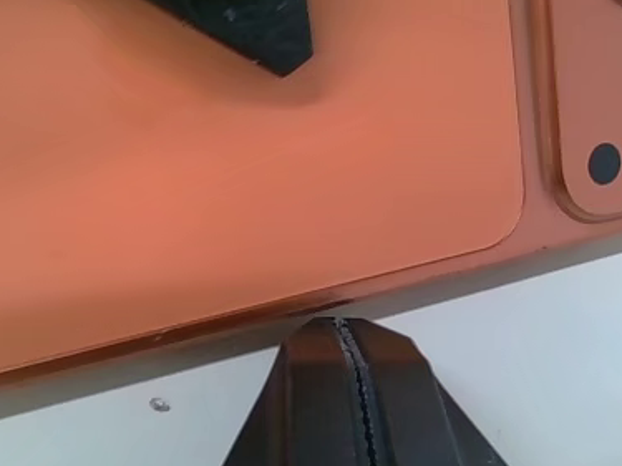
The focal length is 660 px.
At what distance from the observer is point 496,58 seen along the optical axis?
0.108m

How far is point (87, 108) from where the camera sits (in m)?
0.083

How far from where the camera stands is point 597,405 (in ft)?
0.383

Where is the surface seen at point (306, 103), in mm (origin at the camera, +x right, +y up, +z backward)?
(-1, 18, -94)

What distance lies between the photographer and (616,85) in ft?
0.375

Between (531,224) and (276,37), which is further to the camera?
(531,224)

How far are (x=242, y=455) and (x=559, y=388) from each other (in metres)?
0.071

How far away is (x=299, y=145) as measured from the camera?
0.094 metres

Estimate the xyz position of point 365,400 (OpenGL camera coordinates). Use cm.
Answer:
(0.6, -1.9, -7.3)

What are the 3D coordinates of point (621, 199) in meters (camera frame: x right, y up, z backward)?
(0.054, 0.006, -0.117)

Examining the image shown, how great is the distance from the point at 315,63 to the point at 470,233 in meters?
0.037

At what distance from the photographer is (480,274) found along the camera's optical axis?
0.119 m

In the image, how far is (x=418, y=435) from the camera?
2.61 inches

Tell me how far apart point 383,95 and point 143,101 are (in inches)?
1.40

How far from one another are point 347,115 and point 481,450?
0.051 metres

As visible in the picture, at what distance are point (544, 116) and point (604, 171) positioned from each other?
0.048 feet

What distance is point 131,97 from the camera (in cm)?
8.5

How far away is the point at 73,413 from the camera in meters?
0.091

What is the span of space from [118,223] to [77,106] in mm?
15

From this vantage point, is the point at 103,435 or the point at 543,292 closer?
the point at 103,435
